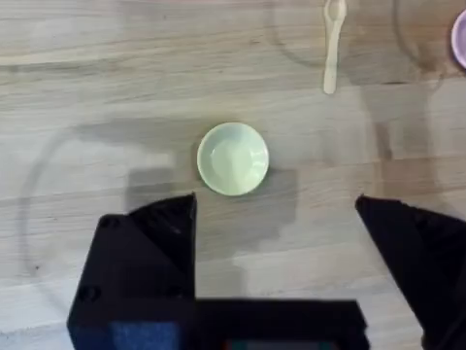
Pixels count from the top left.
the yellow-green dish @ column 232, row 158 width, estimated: 8.1 centimeters
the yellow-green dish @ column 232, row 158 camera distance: 39.3 centimeters
